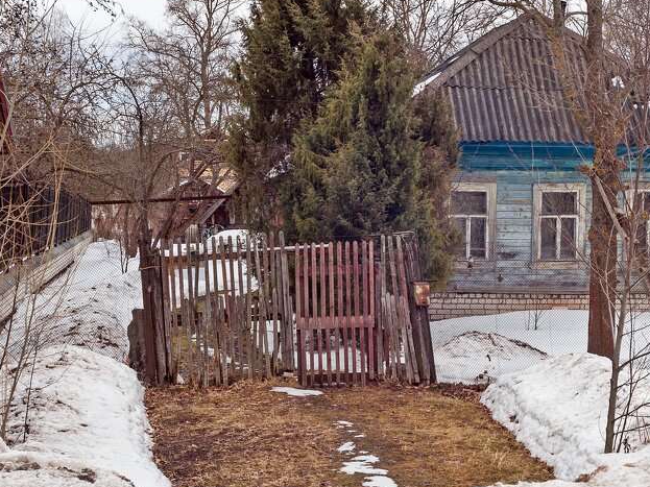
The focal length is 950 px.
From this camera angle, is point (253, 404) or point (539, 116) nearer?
point (253, 404)

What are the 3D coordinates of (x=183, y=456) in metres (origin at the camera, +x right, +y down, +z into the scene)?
(-1.21, 1.83, 8.34)

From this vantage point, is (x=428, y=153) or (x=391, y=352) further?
(x=428, y=153)

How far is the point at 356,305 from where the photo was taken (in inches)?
455

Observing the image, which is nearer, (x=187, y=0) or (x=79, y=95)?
(x=79, y=95)

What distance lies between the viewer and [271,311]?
38.2 ft

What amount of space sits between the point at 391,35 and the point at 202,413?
6.76 metres

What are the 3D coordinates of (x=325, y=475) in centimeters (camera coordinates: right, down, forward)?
(1, 183, 757)

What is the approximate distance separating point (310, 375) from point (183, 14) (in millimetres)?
32825

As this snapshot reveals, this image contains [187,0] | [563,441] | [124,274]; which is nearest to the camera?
[563,441]

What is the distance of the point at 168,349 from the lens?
11472 millimetres

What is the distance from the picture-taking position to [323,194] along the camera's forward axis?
45.4ft

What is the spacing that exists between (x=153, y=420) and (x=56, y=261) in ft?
58.8

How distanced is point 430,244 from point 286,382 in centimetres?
346

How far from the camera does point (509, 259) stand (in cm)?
1888

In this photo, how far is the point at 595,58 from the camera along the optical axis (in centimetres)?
1201

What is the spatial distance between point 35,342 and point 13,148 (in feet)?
5.17

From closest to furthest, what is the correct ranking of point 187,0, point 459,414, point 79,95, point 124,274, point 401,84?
point 459,414
point 401,84
point 79,95
point 124,274
point 187,0

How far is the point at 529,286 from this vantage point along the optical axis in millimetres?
18845

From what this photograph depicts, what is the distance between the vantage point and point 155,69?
129 feet

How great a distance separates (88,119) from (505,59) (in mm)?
8836

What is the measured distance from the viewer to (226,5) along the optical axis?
42.8 m

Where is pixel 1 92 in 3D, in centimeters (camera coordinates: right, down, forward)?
(-492, -232, 1506)
